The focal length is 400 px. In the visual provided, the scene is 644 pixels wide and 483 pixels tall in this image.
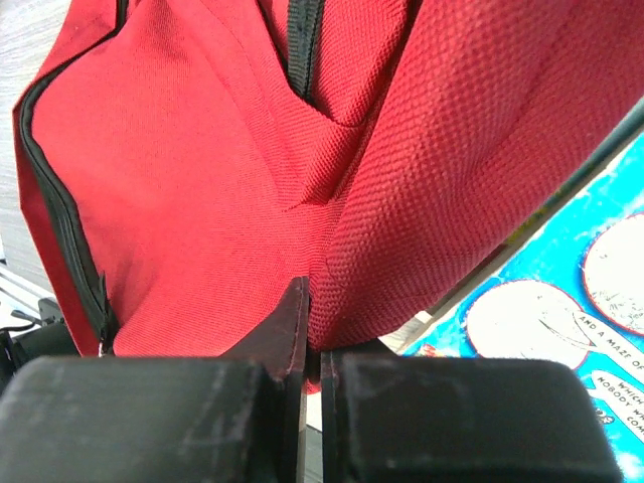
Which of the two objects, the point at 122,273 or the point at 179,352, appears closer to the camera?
the point at 179,352

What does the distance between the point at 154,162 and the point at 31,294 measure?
468mm

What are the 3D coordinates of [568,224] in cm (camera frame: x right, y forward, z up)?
(8.8, 14.1, 0.6)

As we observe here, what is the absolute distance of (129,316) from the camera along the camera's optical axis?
0.830 ft

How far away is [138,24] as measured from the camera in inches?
9.85

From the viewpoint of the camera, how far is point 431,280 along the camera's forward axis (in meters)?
0.102

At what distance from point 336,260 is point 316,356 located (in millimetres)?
24

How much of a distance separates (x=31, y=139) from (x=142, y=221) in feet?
0.370

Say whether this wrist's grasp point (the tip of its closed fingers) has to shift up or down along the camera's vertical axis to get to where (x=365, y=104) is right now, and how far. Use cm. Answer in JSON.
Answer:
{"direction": "up", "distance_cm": 5.6}

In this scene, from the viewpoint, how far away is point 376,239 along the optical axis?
9.0 cm

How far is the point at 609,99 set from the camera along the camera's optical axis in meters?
0.089

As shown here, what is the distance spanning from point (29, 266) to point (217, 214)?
49.4cm

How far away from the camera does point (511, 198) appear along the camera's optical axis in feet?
0.313

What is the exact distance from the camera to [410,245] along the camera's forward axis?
0.093m

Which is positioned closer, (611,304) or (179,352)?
(611,304)

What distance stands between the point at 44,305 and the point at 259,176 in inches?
19.67

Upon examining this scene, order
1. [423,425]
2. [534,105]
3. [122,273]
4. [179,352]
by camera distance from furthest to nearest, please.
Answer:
[122,273] → [179,352] → [534,105] → [423,425]

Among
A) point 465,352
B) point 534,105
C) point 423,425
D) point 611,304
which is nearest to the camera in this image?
point 423,425

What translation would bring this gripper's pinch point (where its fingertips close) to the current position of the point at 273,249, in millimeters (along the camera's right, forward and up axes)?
(-20, 30, 14)

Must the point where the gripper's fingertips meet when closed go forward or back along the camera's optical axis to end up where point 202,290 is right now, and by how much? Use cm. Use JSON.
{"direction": "forward", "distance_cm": 6.5}

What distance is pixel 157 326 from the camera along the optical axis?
23.2 cm

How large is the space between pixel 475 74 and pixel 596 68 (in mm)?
33

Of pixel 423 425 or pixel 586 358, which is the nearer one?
pixel 423 425

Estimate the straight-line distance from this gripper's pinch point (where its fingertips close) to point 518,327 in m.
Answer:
0.085

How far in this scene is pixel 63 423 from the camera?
0.031m

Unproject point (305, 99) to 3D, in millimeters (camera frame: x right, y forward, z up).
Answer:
(-6, 130, 47)

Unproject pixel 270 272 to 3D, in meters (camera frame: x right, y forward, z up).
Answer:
(-0.024, 0.179, -0.014)
